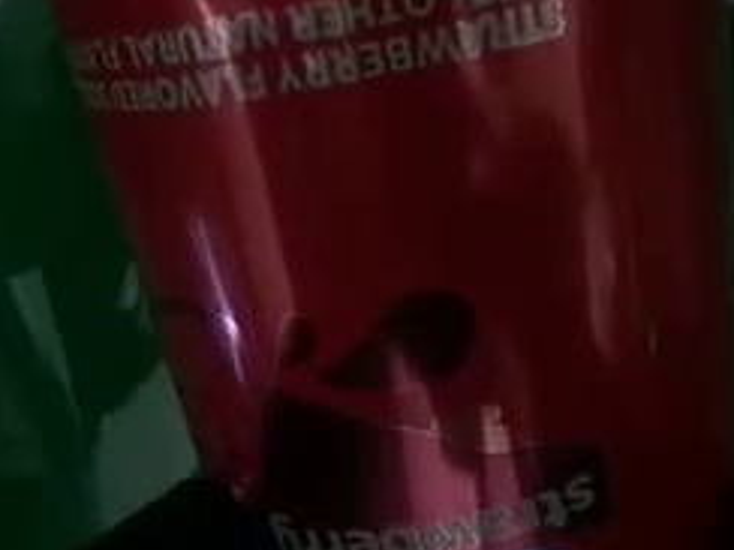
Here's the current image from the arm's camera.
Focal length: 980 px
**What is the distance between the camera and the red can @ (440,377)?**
3.4 inches.

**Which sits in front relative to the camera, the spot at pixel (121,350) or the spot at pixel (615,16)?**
The spot at pixel (615,16).

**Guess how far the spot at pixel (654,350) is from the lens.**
3.5 inches.

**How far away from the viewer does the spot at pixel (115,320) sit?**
6.3 inches.

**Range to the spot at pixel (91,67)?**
3.6 inches.

